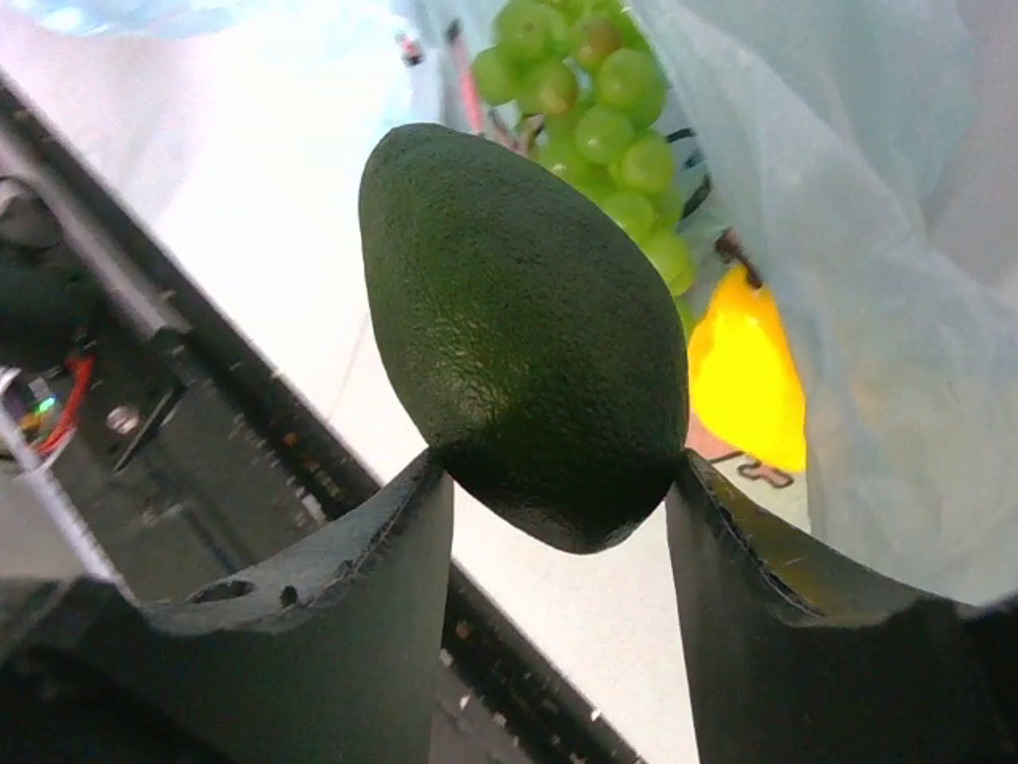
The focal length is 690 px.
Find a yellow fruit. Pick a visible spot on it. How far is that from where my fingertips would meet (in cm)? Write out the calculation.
Where the fingertips would meet: pixel (563, 464), depth ≈ 14.9 cm
Yellow fruit: pixel (745, 378), depth ≈ 22.1 cm
Ahead = object depth − fingertip depth = 22.1 − 14.9 = 7.2 cm
Right of the fingertips ≈ 5.9 cm
Down from the fingertips ≈ -1.9 cm
Total distance = √(ahead² + right² + down²) = √(7.2² + 5.9² + (-1.9)²) = 9.5 cm
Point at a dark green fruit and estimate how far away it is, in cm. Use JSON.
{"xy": [524, 314], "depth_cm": 11.5}
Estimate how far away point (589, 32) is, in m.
0.224
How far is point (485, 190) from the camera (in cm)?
12.3
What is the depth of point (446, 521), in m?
0.127
